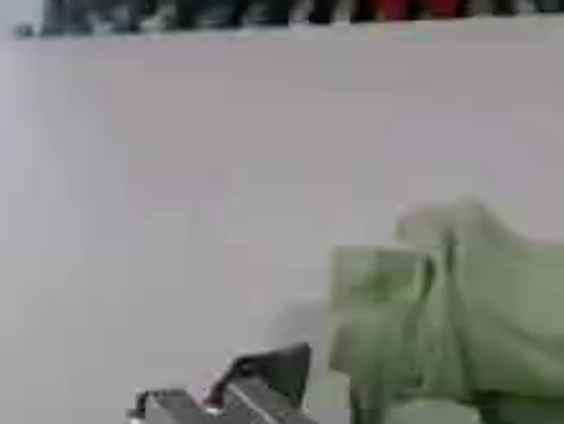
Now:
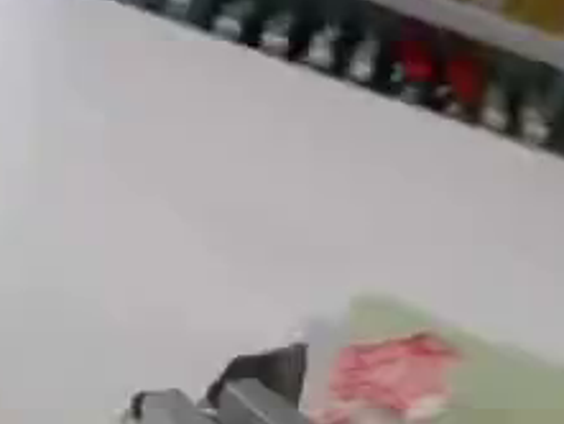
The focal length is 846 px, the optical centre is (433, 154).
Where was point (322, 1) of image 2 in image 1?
out of view
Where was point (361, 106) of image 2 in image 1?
[270, 46]
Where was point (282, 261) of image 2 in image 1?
[178, 203]
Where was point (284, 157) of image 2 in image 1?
[187, 115]
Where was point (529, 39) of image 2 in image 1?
out of view
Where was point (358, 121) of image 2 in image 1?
[267, 60]
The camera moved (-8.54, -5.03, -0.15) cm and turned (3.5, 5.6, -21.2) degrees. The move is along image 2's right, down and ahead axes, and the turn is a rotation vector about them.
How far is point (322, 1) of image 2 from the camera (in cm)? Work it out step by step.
Match in image 1: out of view, so can't triangulate
Depth by eye ~ 149.4 cm
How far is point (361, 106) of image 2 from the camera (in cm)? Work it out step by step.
Match in image 1: (270, 46)
Lens distortion: small
With the camera's turn undone = (270, 46) rotated by (-3.5, -5.6, 21.2) degrees = (228, 28)
Disparity in x = 228 - 361 = -133 px
Pixels from centre = 228 - 433 = -205 px
Depth = (focal length * move right - pixels from centre * move ahead) / disparity = (846 * (-8.54) - (-205) * (-0.15)) / (-133) = (-7224.84 - 30.75) / (-133) = -7255.59 / (-133) = 54.6 cm
